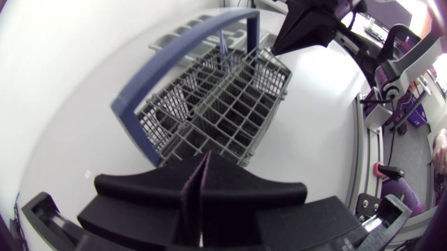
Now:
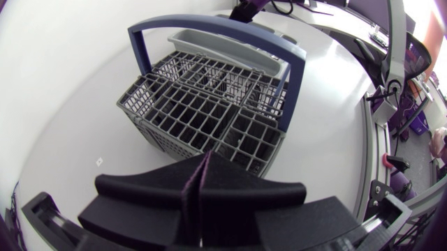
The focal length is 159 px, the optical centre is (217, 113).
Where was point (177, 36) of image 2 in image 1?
[158, 43]
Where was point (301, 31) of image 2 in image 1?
hidden
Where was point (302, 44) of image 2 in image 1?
hidden
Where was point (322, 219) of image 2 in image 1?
on the gripper
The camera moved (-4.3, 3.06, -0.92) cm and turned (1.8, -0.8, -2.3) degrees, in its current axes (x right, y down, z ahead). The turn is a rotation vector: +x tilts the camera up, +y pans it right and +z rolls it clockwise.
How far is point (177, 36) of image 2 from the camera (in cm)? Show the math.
In image 1: (158, 43)
Lens distortion: too large to triangulate
Estimated depth ≈ 46.4 cm
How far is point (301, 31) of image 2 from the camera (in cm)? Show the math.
In image 1: hidden, so can't triangulate
Estimated depth ≈ 60.0 cm
